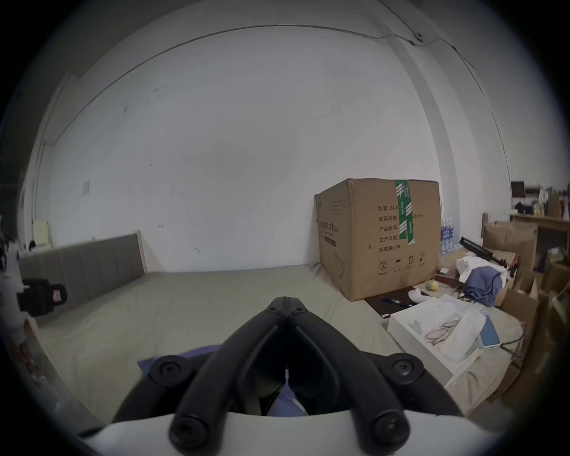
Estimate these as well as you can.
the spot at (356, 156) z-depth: 118.5 cm.
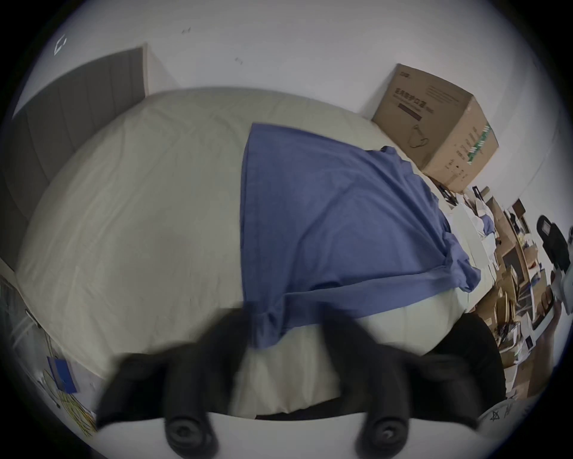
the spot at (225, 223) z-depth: 22.2 cm.
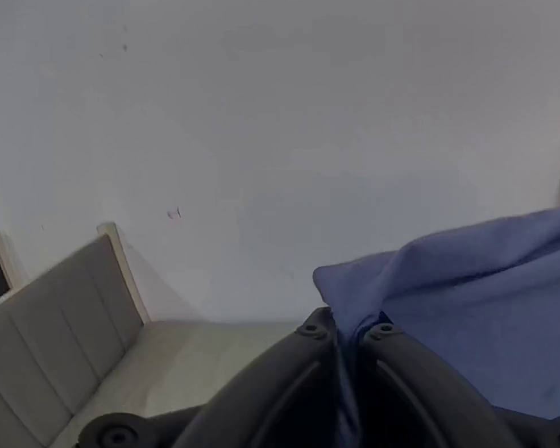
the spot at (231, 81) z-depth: 82.9 cm.
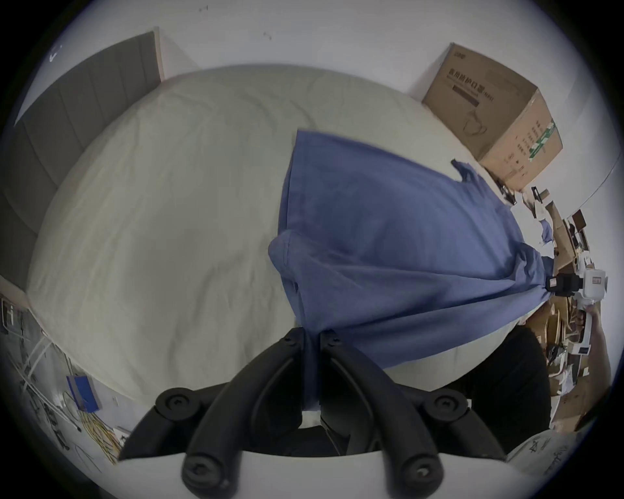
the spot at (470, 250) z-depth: 24.5 cm.
